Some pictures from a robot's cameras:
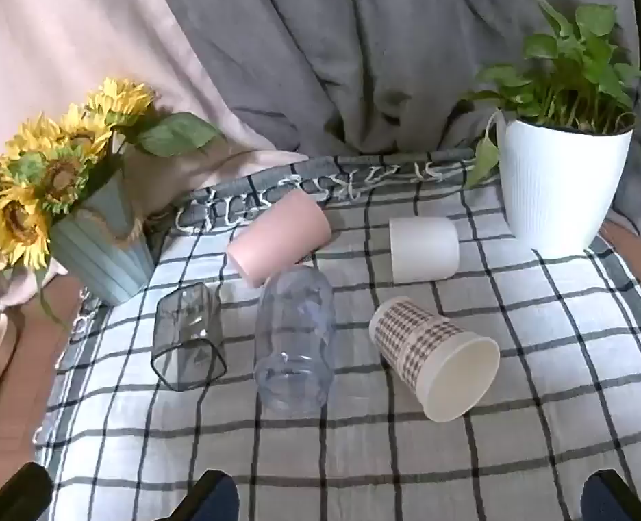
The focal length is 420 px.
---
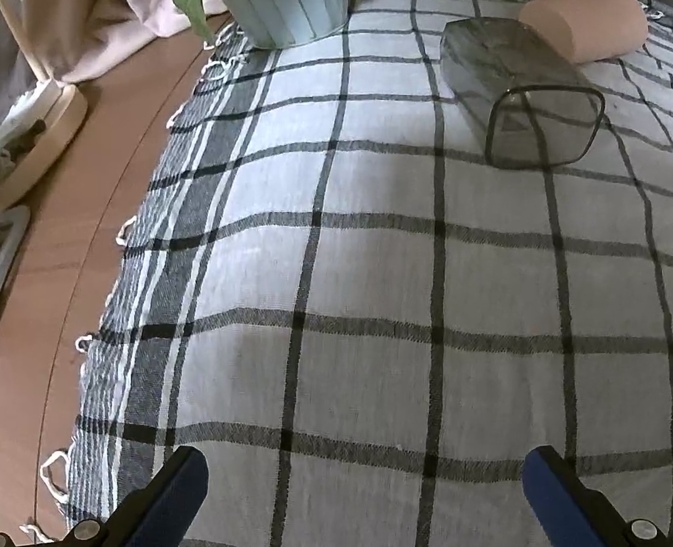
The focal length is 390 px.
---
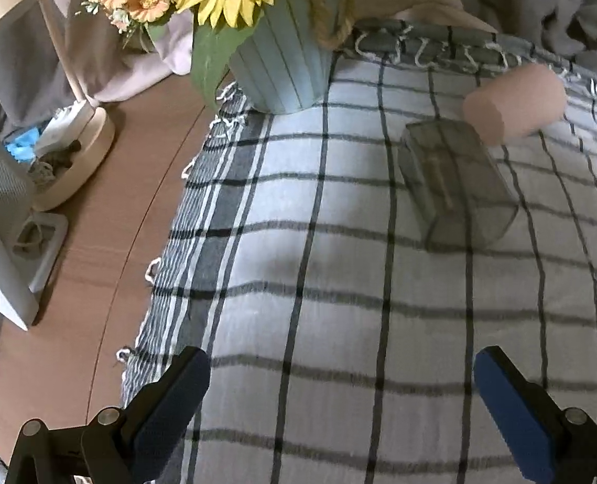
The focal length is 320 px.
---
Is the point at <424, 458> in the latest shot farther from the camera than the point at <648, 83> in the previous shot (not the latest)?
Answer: Nope
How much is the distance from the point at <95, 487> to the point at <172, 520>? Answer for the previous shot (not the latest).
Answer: 5.0 in
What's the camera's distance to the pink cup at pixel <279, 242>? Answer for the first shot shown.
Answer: 18.0 in
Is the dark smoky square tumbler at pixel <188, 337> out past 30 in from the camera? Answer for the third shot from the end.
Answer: Nope
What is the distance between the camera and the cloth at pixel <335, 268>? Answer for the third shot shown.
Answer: 9.0 in
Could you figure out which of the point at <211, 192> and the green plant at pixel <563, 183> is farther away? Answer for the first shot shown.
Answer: The point at <211, 192>
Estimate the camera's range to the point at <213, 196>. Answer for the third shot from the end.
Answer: 23.6 in
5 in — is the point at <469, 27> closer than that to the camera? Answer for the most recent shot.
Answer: Nope
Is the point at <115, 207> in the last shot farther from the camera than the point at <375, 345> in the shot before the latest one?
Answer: Yep
